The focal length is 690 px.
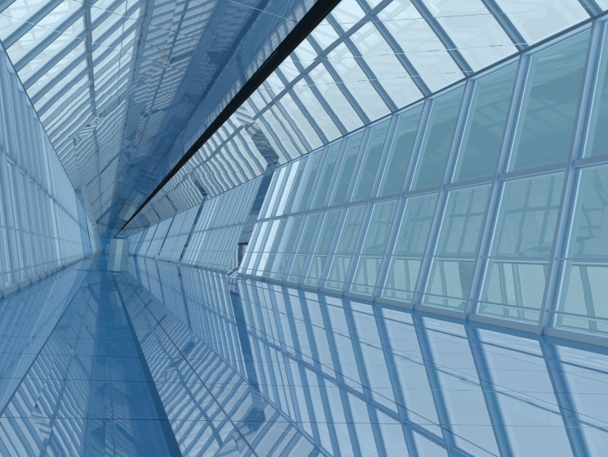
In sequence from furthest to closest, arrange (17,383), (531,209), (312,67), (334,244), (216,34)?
(531,209) → (334,244) → (312,67) → (216,34) → (17,383)

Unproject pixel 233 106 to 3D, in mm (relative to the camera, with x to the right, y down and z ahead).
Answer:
(-1470, -2482, 14513)

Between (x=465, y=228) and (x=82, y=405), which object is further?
(x=465, y=228)

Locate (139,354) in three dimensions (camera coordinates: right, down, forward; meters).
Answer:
(-1.20, 0.87, 5.47)

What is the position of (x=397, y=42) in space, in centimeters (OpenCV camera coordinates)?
(142, -270, 1015)

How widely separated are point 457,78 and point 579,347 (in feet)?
23.0

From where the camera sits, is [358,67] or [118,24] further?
[358,67]

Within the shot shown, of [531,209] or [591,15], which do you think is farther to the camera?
[531,209]

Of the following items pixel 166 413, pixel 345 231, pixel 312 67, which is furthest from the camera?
pixel 345 231

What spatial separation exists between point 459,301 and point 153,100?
24109mm

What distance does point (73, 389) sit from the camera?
13.1 ft

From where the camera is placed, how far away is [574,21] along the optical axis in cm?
1040

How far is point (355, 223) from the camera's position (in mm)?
35535

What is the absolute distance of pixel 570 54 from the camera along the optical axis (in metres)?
44.7

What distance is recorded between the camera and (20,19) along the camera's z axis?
1118 cm

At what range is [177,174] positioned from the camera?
27.3 m

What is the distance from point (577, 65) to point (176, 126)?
35295 mm

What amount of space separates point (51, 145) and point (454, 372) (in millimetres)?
20934

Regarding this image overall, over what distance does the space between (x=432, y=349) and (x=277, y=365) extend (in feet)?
7.33

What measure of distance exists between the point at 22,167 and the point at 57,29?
521 cm

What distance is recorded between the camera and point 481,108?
4041 centimetres

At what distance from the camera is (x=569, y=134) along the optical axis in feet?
141

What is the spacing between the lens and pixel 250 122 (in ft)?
53.0
